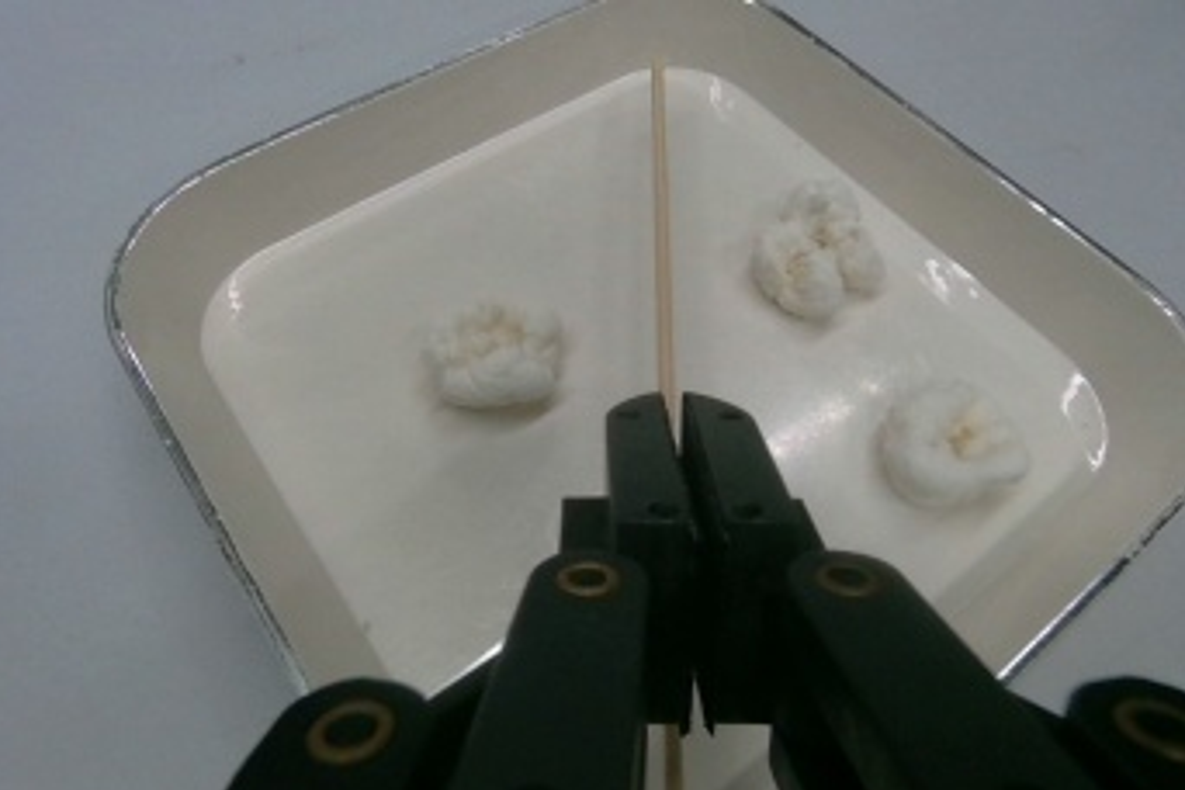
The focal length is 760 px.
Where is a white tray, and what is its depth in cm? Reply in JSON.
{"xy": [455, 195], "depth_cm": 16.1}
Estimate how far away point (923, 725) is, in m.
0.053
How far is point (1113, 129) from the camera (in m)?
0.181
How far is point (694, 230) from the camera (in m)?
0.158
